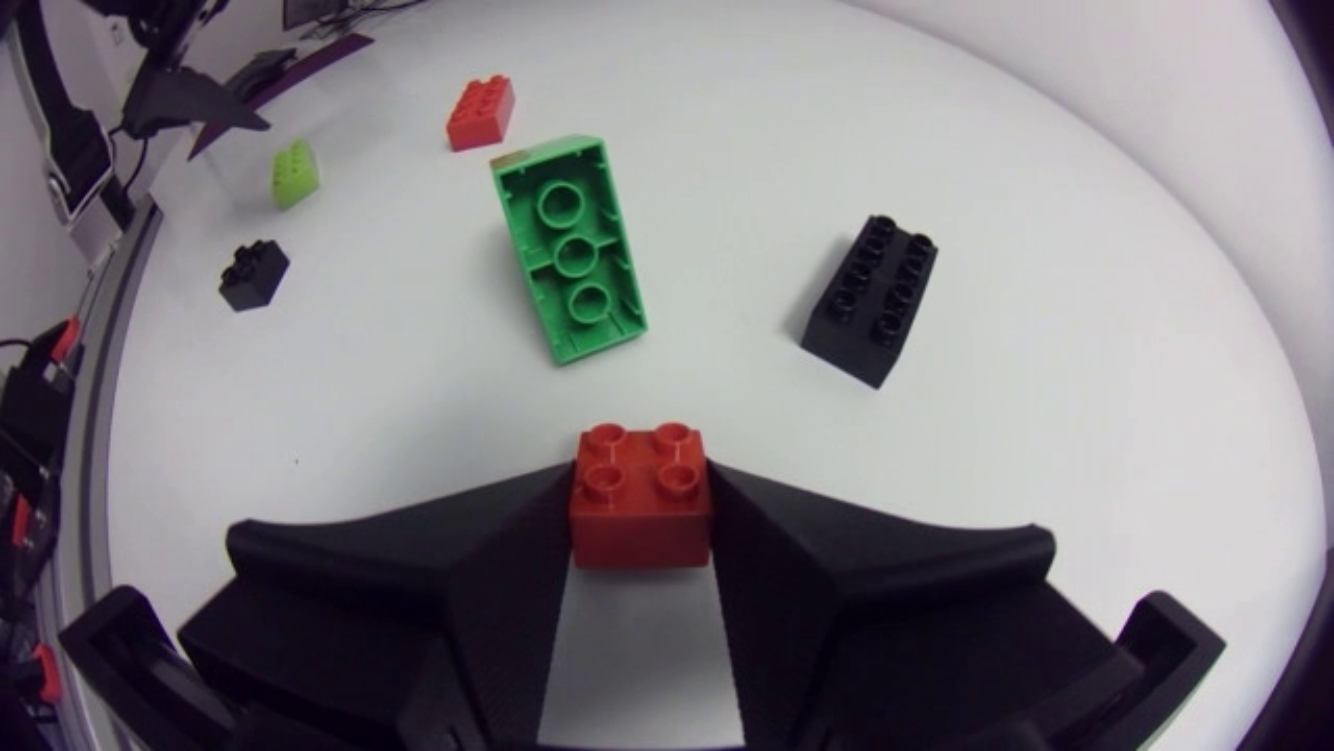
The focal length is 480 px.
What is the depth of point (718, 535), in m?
0.094
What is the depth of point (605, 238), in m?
0.138
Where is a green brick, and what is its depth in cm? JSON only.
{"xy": [553, 178], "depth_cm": 12.5}
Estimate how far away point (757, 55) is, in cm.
31.6
